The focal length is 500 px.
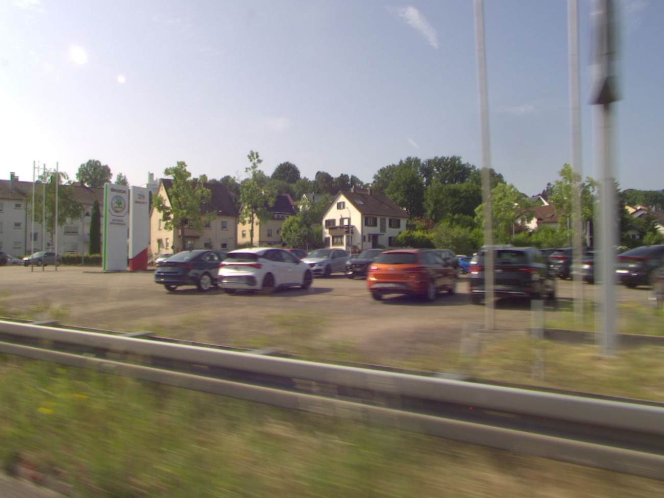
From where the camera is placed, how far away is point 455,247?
57.7m

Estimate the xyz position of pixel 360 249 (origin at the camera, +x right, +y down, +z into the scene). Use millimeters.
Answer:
(3961, 97, 71785)

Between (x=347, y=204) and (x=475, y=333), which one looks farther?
(x=347, y=204)

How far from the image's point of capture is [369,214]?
7674cm

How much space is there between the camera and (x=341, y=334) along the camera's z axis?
31.6 ft

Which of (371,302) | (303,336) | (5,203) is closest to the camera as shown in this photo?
(303,336)

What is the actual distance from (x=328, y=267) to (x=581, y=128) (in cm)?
1824

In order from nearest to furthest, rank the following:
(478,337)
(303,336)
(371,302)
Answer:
(478,337)
(303,336)
(371,302)

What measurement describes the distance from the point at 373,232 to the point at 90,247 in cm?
4101

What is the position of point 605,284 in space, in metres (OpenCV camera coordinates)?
(3.68, 0.46, 7.11)

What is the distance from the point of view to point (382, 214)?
78.9m

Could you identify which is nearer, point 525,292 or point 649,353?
point 649,353

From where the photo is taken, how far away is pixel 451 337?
9.03m

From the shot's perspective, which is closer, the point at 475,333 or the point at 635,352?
the point at 635,352

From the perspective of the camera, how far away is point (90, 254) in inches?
2527

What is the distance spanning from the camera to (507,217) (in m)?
59.7

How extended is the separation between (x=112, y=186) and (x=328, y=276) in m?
17.9

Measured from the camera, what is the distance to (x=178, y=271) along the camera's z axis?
17147 millimetres

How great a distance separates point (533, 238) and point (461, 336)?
78930mm

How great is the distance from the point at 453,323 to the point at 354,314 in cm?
258

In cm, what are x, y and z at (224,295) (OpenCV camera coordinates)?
(-361, 151, 1669)

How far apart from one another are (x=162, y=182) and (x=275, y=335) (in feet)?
220

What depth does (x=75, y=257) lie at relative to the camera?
63.5m
